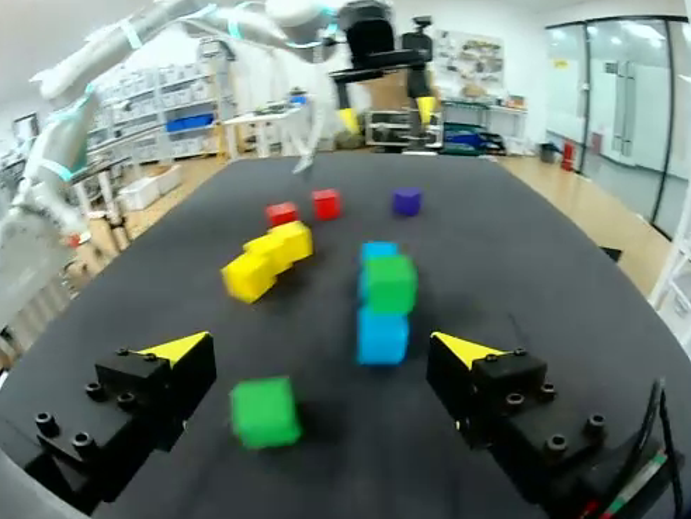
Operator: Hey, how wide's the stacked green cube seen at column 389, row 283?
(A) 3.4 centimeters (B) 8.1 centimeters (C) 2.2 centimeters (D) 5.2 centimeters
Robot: A
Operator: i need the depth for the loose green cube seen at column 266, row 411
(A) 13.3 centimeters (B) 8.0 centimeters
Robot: A
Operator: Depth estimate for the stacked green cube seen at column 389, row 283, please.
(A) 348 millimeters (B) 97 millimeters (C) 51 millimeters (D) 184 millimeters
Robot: D
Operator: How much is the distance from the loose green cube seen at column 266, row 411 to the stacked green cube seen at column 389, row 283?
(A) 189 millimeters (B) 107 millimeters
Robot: B
